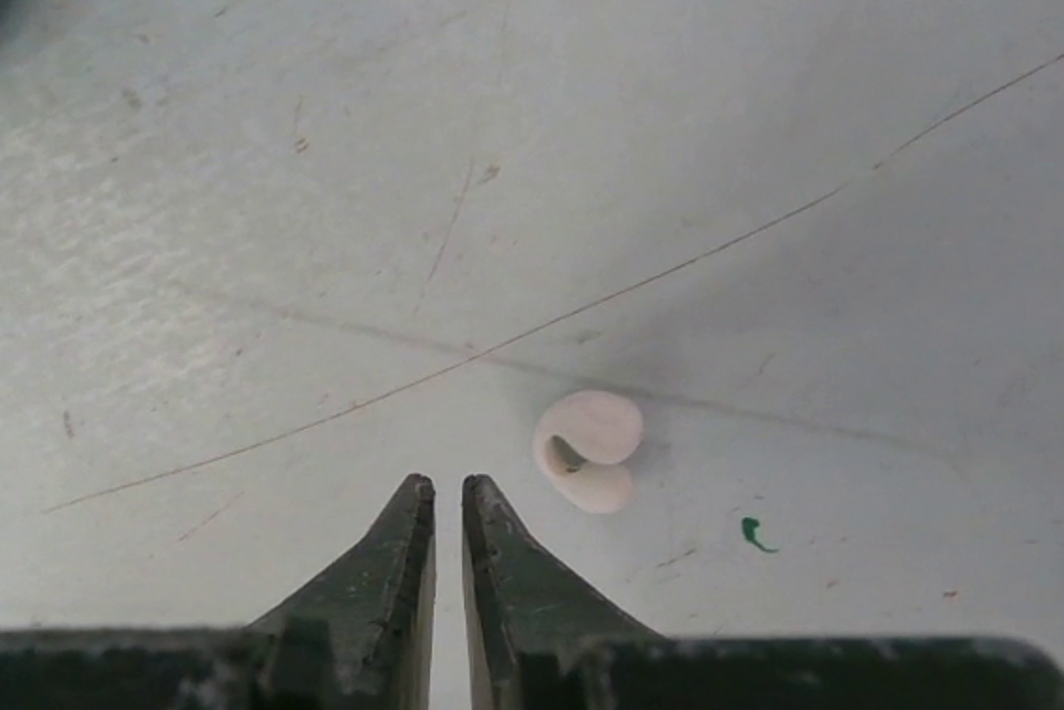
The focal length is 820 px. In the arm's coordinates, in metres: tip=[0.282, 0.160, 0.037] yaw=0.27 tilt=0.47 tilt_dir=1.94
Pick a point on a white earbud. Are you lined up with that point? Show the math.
White earbud: pixel (589, 429)
Where the gripper would land: (453, 414)
Offset right in the image ≈ 0.029 m
Offset up in the image ≈ -0.003 m
Image right, in the arm's axes = (cos(yaw), sin(yaw)) = (cos(0.27), sin(0.27)) = (0.964, 0.267)
Image up, in the arm's axes = (-sin(yaw), cos(yaw)) = (-0.267, 0.964)
Move = offset right * image right + offset up * image up = 0.029 * (0.964, 0.267) + (-0.003) * (-0.267, 0.964) = (0.029, 0.005) m
Goal = tip + move = (0.282, 0.160) + (0.029, 0.005) = (0.311, 0.165) m
Length of the move = sqrt(0.029^2 + 0.005^2) = 0.029 m
Lined up (within 0.02 m)? 0.029 >= 0.02, so no
